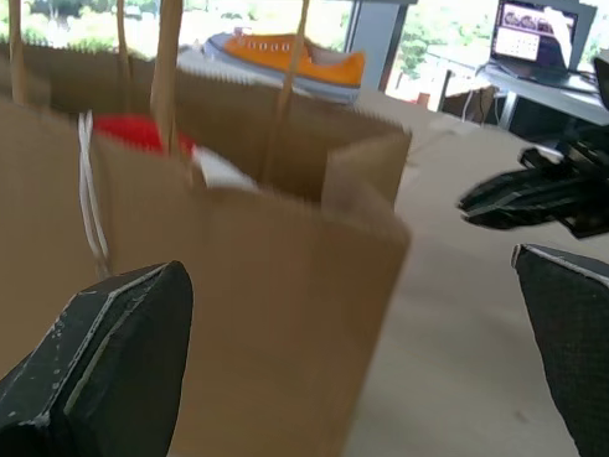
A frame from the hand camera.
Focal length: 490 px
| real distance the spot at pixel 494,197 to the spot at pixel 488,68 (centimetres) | 128 |
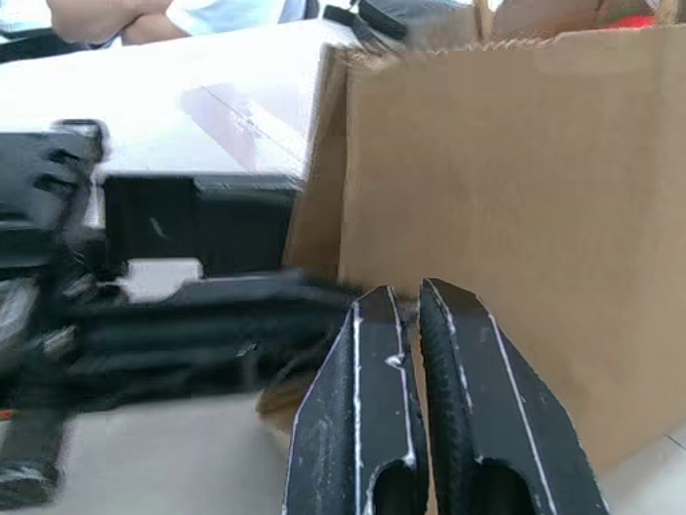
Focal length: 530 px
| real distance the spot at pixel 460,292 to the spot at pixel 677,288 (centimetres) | 10 |
